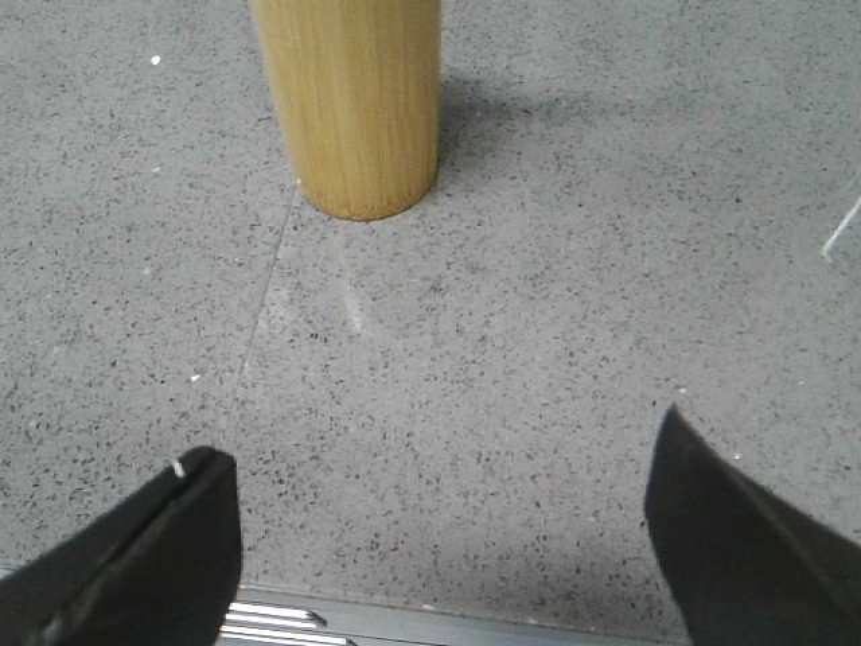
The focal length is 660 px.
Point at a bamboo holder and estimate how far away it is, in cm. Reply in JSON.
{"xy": [351, 63], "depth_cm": 26.4}
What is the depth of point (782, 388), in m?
0.297
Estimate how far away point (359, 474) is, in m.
0.280
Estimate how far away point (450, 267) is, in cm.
33.4
